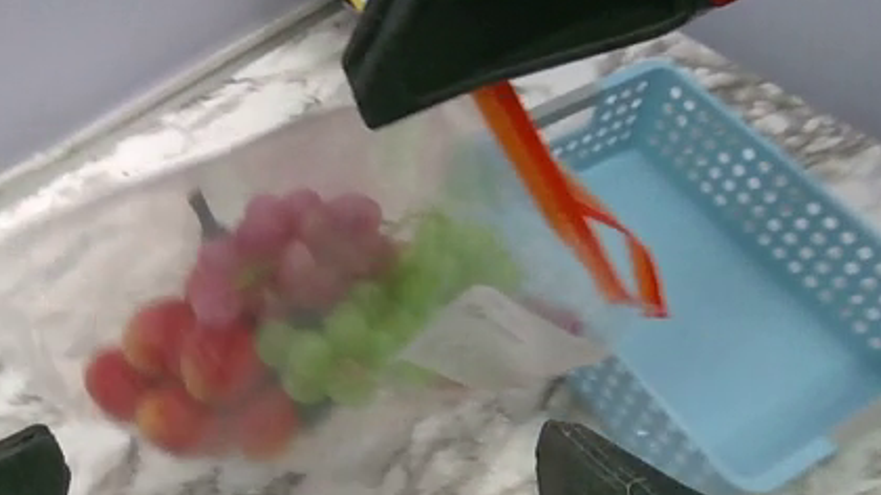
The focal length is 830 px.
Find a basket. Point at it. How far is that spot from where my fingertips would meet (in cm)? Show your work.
Where the fingertips would meet: pixel (299, 442), depth: about 14.9 cm
Basket: pixel (804, 330), depth: about 58.1 cm
Ahead = object depth - fingertip depth = 58.1 - 14.9 = 43.2 cm
Right of the fingertips: about 33.8 cm
Down from the fingertips: about -2.6 cm
Straight-line distance = sqrt(ahead^2 + right^2 + down^2) = sqrt(43.2^2 + 33.8^2 + (-2.6)^2) = 54.9 cm
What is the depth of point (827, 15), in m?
0.70
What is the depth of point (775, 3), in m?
0.73
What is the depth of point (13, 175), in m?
0.67
